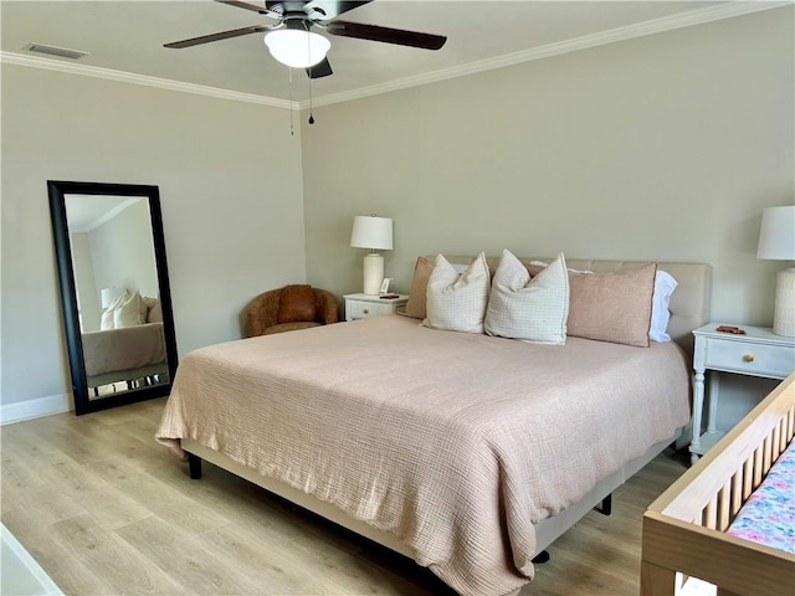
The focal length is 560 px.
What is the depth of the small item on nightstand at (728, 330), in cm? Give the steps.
Edge pixels: (715, 328), (745, 331)
Actual span: about 15.4 cm
Span in pixels = sqrt((745 - 715)^2 + (331 - 328)^2) = 30 px
Distance = focal length * actual span / span in pixels = 560 * 15.4 / 30 = 287.5 cm
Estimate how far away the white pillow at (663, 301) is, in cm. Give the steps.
Edge pixels: (667, 272), (658, 342)
Actual span: about 39.0 cm
Span in pixels = sqrt((667 - 658)^2 + (342 - 272)^2) = 71 px
Distance = focal length * actual span / span in pixels = 560 * 39.0 / 71 = 307.6 cm
